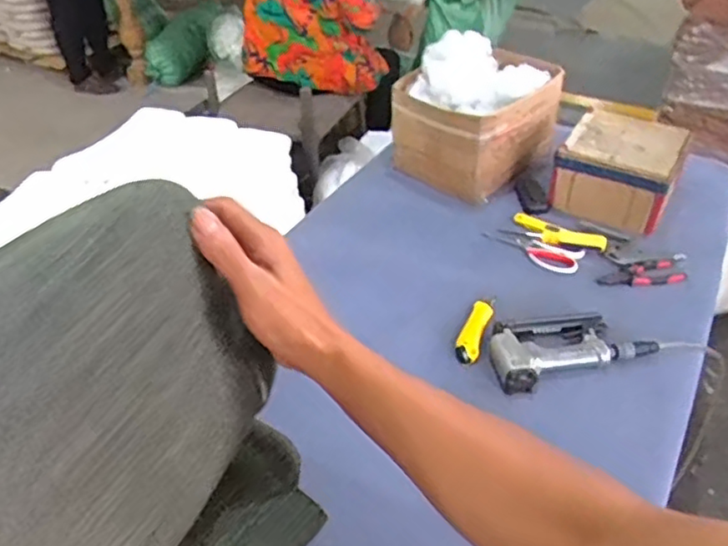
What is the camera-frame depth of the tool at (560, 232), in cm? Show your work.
Edge pixels: (513, 220), (607, 247)
True size parallel to the image plane ≈ 18.8 cm
Size in pixels = √((607 − 513)² + (247 − 220)²) = 98 px
Focal length ≈ 640 px
Distance = focal length × true size / size in pixels = 640 × 18.8 / 98 = 122.8 cm
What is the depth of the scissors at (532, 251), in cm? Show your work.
Edge pixels: (482, 234), (578, 261)
True size parallel to the image plane ≈ 18.8 cm
Size in pixels = √((578 − 482)² + (261 − 234)²) = 100 px
Distance = focal length × true size / size in pixels = 640 × 18.8 / 100 = 120.3 cm
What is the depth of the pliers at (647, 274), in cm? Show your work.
Edge pixels: (596, 282), (685, 272)
True size parallel to the image plane ≈ 16.0 cm
Size in pixels = √((685 − 596)² + (282 − 272)²) = 90 px
Distance = focal length × true size / size in pixels = 640 × 16.0 / 90 = 113.8 cm
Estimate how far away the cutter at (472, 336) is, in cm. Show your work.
Edge pixels: (485, 299), (462, 364)
True size parallel to the image plane ≈ 11.2 cm
Size in pixels = √((485 − 462)² + (364 − 299)²) = 69 px
Distance = focal length × true size / size in pixels = 640 × 11.2 / 69 = 103.9 cm
